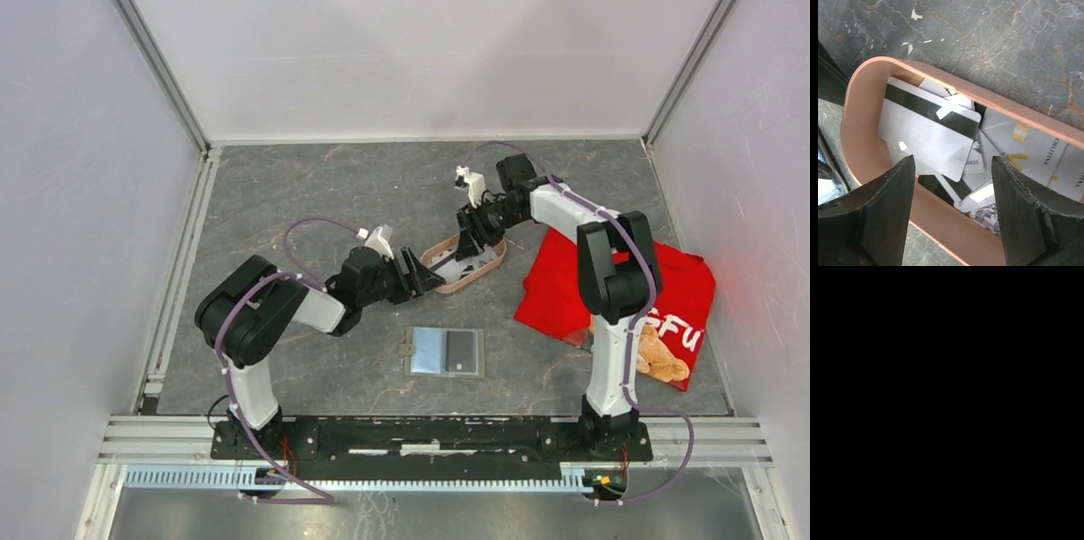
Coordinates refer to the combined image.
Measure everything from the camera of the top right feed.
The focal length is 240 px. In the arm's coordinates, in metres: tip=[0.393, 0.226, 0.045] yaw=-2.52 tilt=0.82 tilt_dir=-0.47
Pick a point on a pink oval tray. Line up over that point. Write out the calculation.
Pink oval tray: pixel (852, 122)
Going straight down, the gripper lands at: (965, 153)
Error right in the picture ≈ -0.087 m
Error up in the picture ≈ 0.018 m
Picture right, in the arm's axes = (cos(yaw), sin(yaw)) = (cos(-2.52), sin(-2.52)) = (-0.813, -0.582)
Picture up, in the arm's axes = (-sin(yaw), cos(yaw)) = (0.582, -0.813)
Move = error right × picture right + error up × picture up = -0.087 × (-0.813, -0.582) + 0.018 × (0.582, -0.813) = (0.081, 0.036) m
New position = tip + move = (0.393, 0.226) + (0.081, 0.036) = (0.474, 0.262) m
Length of the move = √(0.081² + 0.036²) = 0.089 m
Lined up before moving (within 0.02 m)? 0.089 ≥ 0.02, so no
